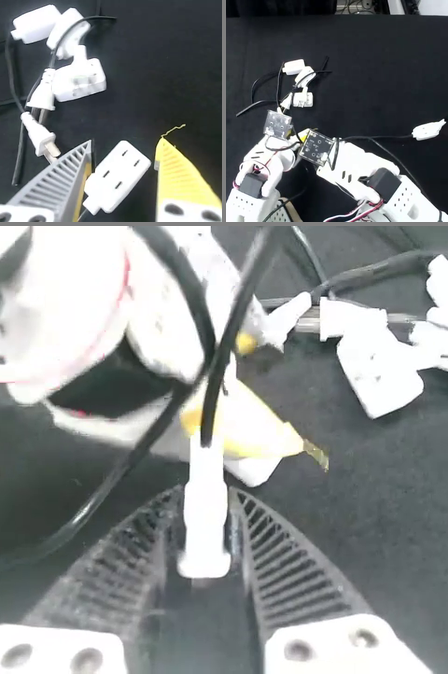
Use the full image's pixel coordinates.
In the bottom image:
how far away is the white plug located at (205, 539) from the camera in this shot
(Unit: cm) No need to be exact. 12 cm
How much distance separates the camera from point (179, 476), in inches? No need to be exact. 9 in
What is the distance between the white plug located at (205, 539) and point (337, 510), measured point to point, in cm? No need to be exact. 13 cm
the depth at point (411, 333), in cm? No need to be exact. 26 cm
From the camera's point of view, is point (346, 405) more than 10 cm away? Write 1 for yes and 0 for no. 1
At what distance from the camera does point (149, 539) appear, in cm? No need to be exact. 10 cm
